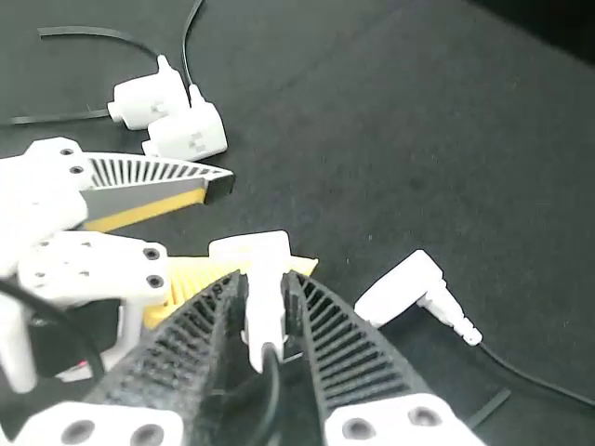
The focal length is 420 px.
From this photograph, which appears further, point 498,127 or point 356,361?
point 498,127

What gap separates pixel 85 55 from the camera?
0.341 meters

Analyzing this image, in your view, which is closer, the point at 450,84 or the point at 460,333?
the point at 460,333

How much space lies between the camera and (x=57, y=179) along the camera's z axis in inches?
5.86

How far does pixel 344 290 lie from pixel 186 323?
0.167 m

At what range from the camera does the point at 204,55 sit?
0.340 m

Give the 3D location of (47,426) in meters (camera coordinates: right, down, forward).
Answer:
(-0.041, 0.035, 0.071)

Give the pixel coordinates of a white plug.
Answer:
[265,255]

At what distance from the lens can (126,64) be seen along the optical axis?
337mm

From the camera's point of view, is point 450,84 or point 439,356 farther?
point 450,84

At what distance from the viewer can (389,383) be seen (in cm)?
8.5

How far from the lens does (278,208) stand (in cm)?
28.0

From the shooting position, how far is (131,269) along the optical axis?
0.459 ft

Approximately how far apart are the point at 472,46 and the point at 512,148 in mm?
99

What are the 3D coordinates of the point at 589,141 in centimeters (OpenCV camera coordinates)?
(21.3, -5.4, 30.3)

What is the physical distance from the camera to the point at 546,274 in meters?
0.260

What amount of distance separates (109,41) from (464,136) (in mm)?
290

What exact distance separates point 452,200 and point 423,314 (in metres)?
0.082
